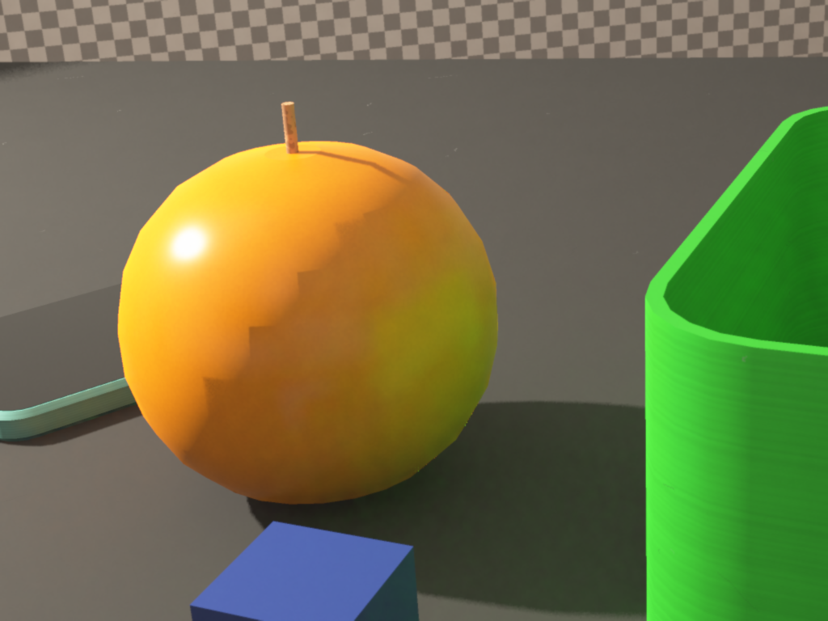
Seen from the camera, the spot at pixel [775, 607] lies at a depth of 20.0 centimetres.
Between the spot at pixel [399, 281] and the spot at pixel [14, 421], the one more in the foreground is the spot at pixel [399, 281].
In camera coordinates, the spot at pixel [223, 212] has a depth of 26.3 centimetres.
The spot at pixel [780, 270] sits 29.8 centimetres from the camera.
